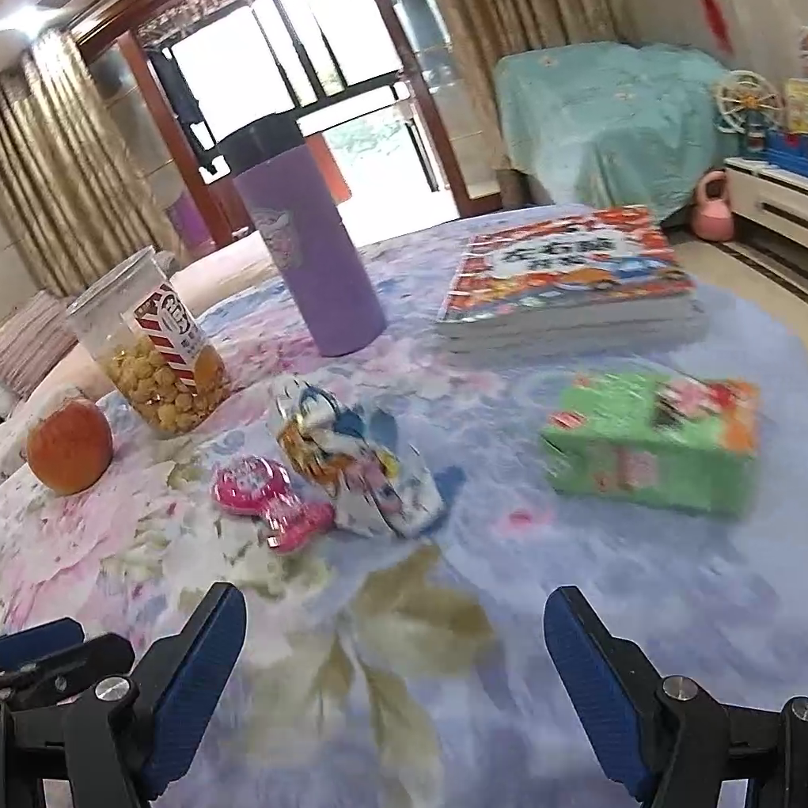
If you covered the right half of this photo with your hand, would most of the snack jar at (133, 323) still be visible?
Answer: yes
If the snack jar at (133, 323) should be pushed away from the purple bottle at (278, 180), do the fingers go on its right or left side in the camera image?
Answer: right
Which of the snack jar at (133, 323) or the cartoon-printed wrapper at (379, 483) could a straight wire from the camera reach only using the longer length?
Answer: the snack jar
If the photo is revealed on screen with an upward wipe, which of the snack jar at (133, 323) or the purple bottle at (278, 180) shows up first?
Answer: the snack jar
